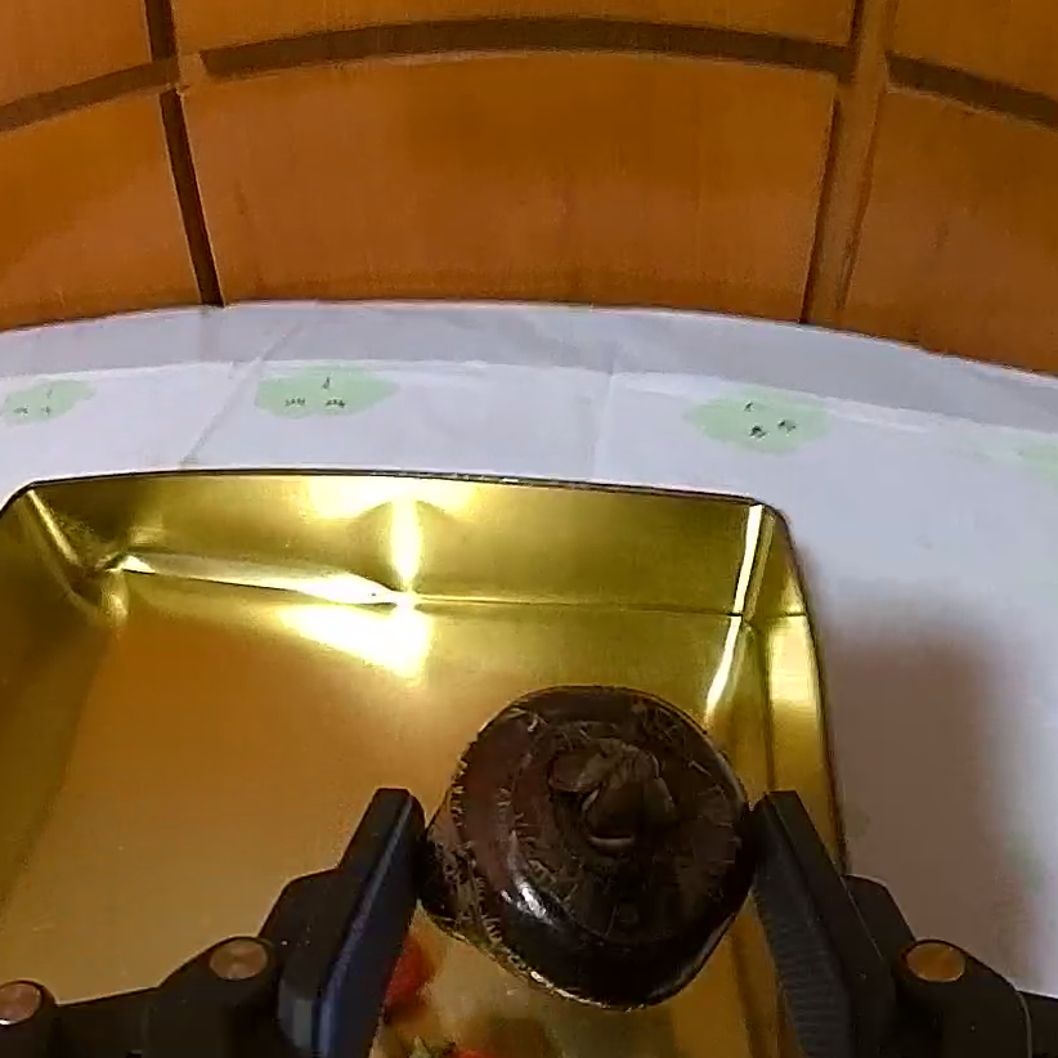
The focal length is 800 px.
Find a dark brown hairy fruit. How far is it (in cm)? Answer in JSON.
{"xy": [583, 844], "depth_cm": 10.0}
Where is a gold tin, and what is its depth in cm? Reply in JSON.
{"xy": [381, 521], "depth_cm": 24.9}
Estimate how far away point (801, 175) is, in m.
0.371
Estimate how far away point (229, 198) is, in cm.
40.6
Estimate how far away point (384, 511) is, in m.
0.246
